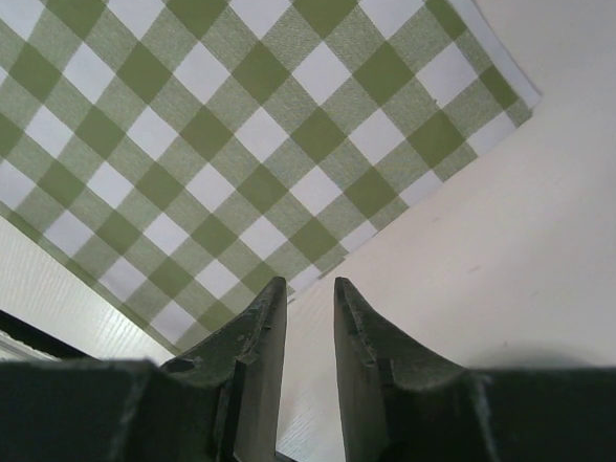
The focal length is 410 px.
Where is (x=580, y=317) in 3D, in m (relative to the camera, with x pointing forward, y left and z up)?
(0.281, -0.192, -0.061)

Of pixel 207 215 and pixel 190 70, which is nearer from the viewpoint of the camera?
pixel 190 70

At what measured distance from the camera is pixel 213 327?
0.316 m

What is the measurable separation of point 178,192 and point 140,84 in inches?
2.69

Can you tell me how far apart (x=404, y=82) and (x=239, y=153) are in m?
0.106

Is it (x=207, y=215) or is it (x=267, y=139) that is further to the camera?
(x=207, y=215)

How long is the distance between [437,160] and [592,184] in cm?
9.4

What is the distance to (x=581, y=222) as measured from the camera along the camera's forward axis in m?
0.251

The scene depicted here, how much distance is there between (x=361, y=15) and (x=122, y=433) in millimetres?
229

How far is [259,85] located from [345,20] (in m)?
0.058

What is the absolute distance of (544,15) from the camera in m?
0.206

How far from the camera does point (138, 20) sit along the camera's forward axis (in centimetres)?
22.7

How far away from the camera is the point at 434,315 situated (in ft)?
0.959

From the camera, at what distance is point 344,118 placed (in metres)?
0.239

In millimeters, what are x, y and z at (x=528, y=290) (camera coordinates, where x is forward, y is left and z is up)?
(276, -151, -41)

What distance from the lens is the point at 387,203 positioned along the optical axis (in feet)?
0.849

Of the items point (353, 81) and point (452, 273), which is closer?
point (353, 81)

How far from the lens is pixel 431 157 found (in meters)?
0.243

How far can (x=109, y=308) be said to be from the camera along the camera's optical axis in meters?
0.321

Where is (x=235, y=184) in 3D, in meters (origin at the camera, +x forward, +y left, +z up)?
(0.263, 0.047, 0.029)

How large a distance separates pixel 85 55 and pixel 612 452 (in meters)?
0.283
